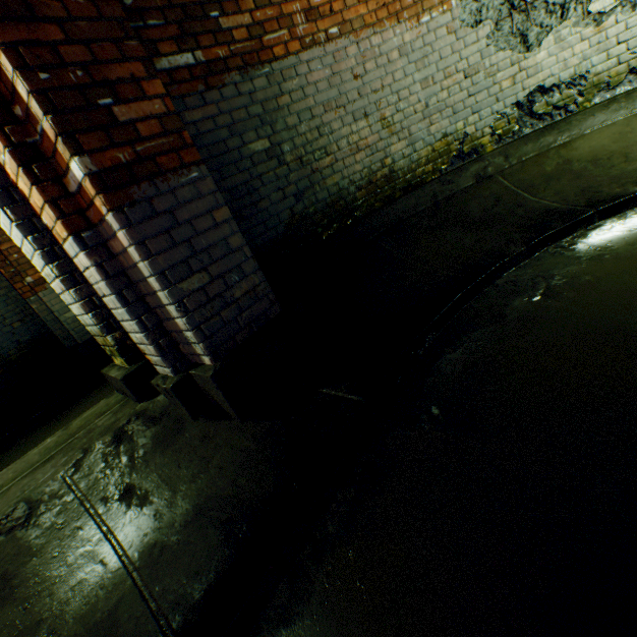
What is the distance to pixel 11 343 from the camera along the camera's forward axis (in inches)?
219

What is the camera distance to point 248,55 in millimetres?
2877

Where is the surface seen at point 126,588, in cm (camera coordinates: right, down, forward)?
(-83, 117, 140)

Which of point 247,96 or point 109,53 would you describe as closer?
point 109,53

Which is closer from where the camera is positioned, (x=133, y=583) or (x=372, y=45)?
(x=133, y=583)

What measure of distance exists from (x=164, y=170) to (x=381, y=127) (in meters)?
2.66

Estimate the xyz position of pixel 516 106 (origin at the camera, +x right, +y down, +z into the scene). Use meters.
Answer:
(2.27, -2.44, 3.76)

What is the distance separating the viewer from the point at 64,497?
1799mm

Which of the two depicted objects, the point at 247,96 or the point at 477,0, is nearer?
the point at 247,96

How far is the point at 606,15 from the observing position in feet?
10.9

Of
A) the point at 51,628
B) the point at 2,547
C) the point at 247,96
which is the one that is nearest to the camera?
the point at 51,628

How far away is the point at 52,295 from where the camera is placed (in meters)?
5.40

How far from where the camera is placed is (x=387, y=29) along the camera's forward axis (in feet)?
11.1

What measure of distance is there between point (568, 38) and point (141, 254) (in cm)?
473

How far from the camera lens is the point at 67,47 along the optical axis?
1580 millimetres

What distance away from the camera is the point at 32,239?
1990mm

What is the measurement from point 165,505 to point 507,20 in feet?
17.3

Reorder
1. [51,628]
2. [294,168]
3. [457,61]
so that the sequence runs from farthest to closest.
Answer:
[457,61], [294,168], [51,628]

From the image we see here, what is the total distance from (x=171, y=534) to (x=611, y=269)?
9.97 feet

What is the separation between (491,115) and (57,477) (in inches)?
204

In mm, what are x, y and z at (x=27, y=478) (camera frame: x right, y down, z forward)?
(-1801, 993, 2011)

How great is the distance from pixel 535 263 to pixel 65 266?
3.44m

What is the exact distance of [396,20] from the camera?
3.36 meters
